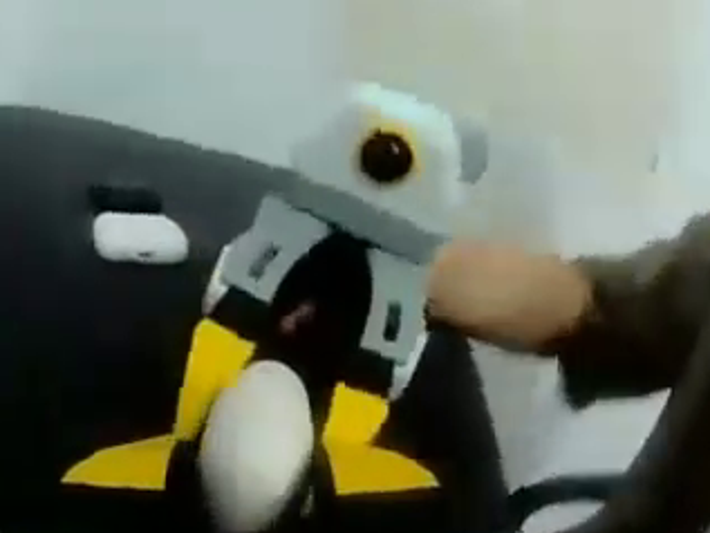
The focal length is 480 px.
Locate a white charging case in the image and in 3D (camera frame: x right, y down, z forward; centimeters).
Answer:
(139, 238), at (-13.0, -1.6, 26.7)

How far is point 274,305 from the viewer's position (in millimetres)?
185

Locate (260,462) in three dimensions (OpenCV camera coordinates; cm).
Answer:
(-1.9, 4.4, 9.8)

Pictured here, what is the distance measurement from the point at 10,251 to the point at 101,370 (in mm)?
117

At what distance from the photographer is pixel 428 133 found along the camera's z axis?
192mm

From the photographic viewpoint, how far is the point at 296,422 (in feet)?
0.360

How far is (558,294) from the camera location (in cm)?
33.4

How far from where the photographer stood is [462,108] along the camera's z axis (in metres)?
0.719

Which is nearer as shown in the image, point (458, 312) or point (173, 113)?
point (458, 312)

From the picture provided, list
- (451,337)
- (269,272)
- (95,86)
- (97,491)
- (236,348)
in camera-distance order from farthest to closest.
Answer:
(95,86)
(451,337)
(269,272)
(236,348)
(97,491)

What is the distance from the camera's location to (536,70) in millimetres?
694

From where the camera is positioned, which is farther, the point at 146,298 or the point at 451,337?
the point at 451,337

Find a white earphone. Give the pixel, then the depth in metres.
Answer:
[251,444], 0.100 metres

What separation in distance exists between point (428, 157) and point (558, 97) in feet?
2.119

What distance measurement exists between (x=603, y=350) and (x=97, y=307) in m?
0.337

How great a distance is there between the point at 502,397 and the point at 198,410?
2.773ft

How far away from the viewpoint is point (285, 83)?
703 mm

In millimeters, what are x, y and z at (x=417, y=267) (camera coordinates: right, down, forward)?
(29, 1, 219)

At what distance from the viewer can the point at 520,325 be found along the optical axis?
0.328 m
